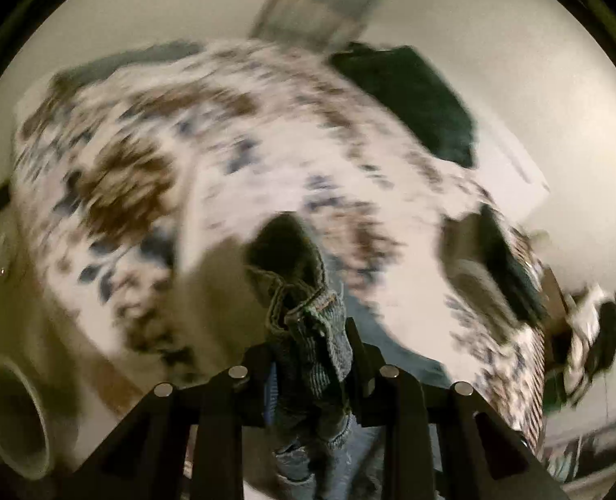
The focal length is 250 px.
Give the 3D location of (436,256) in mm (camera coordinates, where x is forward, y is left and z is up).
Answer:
(448, -255, -11)

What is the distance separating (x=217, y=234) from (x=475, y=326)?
480 millimetres

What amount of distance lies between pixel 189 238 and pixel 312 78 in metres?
0.670

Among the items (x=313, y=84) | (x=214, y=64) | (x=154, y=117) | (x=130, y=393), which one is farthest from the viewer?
(x=313, y=84)

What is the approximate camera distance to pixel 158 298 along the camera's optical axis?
187 millimetres

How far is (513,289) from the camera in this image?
37.8 cm

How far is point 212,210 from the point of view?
0.265 metres

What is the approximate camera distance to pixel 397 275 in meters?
0.357

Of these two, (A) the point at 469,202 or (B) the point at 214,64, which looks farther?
(A) the point at 469,202

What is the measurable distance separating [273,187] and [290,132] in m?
0.146

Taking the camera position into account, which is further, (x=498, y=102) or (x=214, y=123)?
(x=498, y=102)

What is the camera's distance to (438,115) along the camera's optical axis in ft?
3.056

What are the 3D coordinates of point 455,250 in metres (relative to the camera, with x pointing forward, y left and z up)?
(0.472, -0.320, 0.000)

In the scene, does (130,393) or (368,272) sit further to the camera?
(368,272)

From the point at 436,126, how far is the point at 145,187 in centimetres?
114.0

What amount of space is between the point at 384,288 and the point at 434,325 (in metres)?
0.110

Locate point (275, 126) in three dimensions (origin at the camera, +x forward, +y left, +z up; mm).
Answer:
(388, 57, 212)

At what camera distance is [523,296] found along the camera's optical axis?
0.367 m

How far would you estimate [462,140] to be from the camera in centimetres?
110.1

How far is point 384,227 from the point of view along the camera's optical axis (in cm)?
40.3

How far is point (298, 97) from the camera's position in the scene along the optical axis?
50.3 cm

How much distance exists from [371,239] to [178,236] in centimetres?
27.0

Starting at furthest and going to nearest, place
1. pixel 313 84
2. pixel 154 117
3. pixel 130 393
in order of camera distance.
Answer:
pixel 313 84 > pixel 154 117 > pixel 130 393
